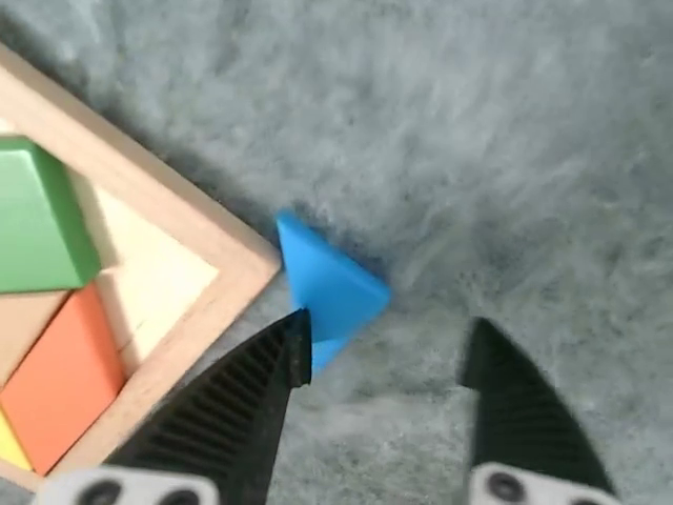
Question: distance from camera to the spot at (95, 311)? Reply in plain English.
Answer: It's about 126 mm away.

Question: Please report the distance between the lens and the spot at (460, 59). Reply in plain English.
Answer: Maybe 101 mm.

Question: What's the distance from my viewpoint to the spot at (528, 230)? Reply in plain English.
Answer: Close to 118 mm.

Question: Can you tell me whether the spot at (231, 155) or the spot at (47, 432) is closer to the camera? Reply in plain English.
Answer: I'd say the spot at (231, 155).

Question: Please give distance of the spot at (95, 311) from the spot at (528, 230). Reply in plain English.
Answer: ~114 mm

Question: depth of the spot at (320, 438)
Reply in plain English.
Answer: The camera is 152 mm from the spot at (320, 438).

